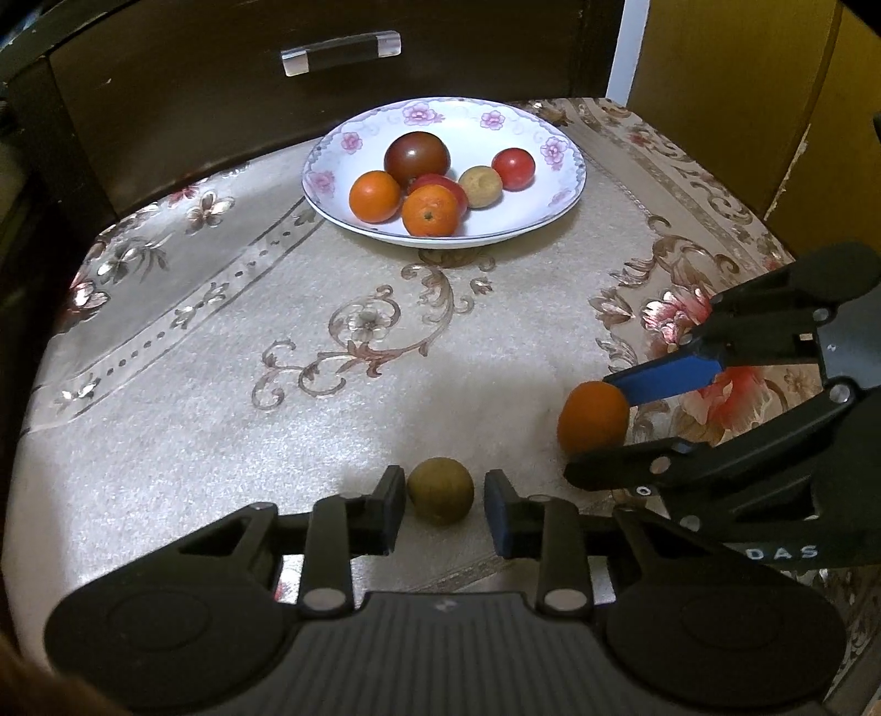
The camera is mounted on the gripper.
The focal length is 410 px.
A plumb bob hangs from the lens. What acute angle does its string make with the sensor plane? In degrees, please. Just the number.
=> 58
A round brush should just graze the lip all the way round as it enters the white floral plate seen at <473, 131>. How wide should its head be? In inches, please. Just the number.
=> 6.8
